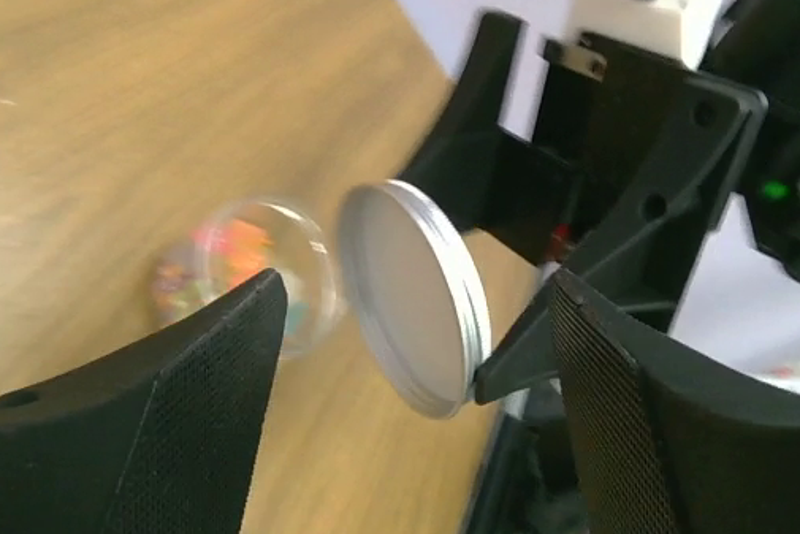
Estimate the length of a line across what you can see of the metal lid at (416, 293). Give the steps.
Real size ≈ 7.4 cm
Endpoints: (370, 185), (463, 402)
Apparent size = √((463 − 370)² + (402 − 185)²) = 236 px
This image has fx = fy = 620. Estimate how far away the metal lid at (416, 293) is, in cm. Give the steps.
Distance = focal length × real size / apparent size = 620 × 7.4 / 236 = 19.4 cm
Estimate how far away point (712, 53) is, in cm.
26.4
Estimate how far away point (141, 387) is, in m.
0.081
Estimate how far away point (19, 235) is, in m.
0.273
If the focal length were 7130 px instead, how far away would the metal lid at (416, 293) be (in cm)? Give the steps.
Distance = focal length × real size / apparent size = 7130 × 7.4 / 236 = 223.6 cm
